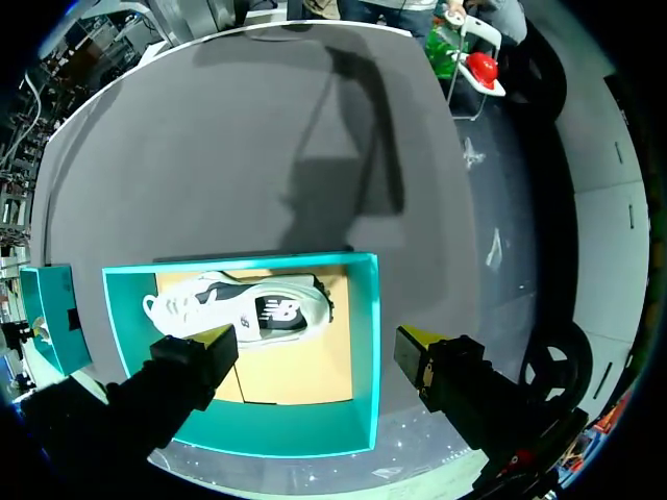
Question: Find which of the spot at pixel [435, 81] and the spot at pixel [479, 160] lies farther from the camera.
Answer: the spot at pixel [479, 160]

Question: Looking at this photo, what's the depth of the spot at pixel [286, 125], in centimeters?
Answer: 35.1 cm

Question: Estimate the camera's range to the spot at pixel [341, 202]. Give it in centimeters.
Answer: 36.0 cm

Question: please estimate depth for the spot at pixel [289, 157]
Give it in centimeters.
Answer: 35.2 cm

